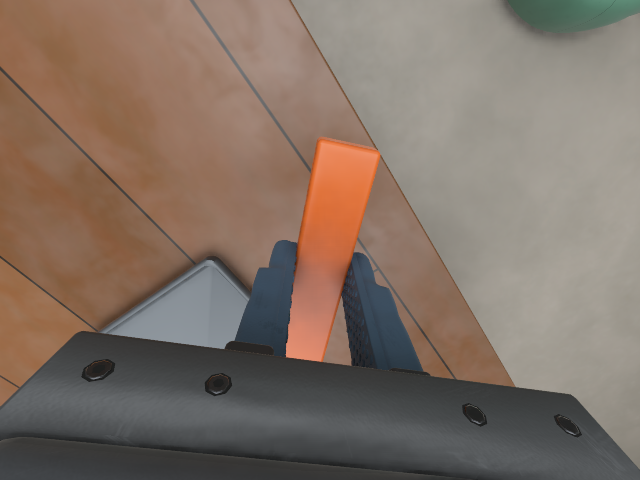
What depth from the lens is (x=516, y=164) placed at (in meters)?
1.108

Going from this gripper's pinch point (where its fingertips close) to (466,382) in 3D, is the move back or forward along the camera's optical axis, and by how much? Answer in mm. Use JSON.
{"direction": "back", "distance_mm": 85}

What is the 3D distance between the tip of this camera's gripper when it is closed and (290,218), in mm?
119

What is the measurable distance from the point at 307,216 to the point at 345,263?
0.095 feet

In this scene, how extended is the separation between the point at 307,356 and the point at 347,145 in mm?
111

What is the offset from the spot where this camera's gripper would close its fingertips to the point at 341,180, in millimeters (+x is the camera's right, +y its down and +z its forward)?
(9, -36, -31)

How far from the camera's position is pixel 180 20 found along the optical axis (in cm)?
20.3

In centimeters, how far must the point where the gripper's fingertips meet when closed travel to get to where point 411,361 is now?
7.4

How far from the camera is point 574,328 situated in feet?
4.747

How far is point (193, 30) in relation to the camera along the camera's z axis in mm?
205

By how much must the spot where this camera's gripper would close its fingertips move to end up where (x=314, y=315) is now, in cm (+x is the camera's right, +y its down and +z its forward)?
(-0.2, 2.6, -0.2)

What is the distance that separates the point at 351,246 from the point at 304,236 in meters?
0.022

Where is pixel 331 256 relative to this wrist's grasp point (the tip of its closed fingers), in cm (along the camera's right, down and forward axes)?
(0.6, -0.4, -1.6)

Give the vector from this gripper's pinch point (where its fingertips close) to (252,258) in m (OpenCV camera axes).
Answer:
(-0.063, 0.005, 0.128)

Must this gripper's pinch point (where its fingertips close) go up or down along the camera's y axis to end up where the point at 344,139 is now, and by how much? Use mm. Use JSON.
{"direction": "up", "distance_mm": 92}

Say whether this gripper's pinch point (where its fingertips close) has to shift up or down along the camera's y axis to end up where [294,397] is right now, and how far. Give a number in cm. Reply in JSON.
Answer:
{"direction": "down", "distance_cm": 1.7}

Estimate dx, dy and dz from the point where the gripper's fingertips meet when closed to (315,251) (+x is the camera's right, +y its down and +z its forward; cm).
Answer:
(-0.2, -0.7, -1.7)

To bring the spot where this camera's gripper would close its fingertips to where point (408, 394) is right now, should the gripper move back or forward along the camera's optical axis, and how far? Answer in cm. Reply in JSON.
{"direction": "back", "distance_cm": 9.1}

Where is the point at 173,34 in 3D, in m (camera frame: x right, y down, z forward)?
(-0.101, -0.142, 0.206)

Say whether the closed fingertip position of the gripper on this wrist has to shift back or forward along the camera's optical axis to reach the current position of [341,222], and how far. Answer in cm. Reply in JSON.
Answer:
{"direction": "back", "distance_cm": 2.3}
